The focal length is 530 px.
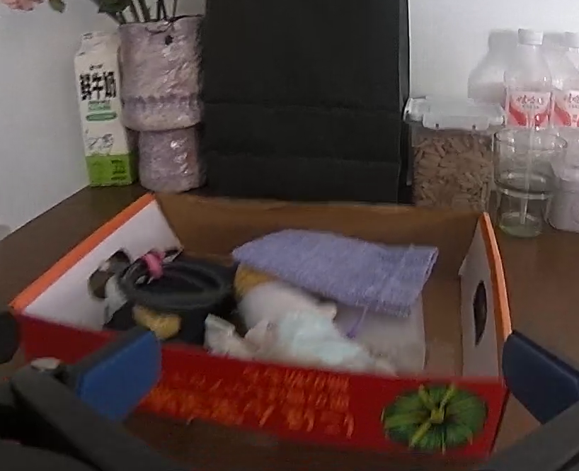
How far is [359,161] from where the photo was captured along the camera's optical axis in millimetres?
629

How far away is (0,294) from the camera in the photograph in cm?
49.3

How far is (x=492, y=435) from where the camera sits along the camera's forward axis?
27.2 cm

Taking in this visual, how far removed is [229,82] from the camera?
0.647 metres

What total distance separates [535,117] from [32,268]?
0.625 meters

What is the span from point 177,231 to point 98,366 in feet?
1.450

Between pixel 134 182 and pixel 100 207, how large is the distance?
98 mm

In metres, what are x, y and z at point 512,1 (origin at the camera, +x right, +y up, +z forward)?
(0.289, 0.306, 0.594)

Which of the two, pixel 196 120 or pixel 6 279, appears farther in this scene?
pixel 196 120

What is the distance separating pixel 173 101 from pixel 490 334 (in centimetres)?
51.6

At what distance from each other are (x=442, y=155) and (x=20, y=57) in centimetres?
77.4

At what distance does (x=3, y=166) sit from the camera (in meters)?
0.976

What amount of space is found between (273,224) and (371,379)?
0.836 ft

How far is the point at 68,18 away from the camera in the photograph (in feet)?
2.612

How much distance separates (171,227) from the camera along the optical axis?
53.8 cm

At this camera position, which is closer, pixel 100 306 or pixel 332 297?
pixel 332 297

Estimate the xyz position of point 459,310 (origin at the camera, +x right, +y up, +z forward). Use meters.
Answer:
(0.144, -0.066, 0.432)

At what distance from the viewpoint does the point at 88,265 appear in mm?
416

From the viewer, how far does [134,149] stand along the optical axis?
77.5cm

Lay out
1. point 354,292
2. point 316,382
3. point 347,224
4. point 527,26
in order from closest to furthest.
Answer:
point 316,382 → point 354,292 → point 347,224 → point 527,26

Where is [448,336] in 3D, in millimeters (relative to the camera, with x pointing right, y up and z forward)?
(126, -82, 402)

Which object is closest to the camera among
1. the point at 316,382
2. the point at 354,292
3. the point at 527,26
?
the point at 316,382
